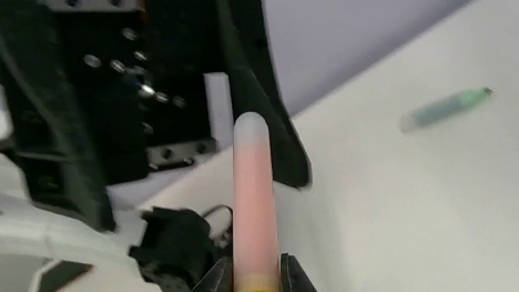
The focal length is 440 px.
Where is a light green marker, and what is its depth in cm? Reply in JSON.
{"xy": [464, 100], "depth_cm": 48.9}
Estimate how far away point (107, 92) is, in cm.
21.2
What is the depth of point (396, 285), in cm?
43.2
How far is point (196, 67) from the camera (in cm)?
22.8
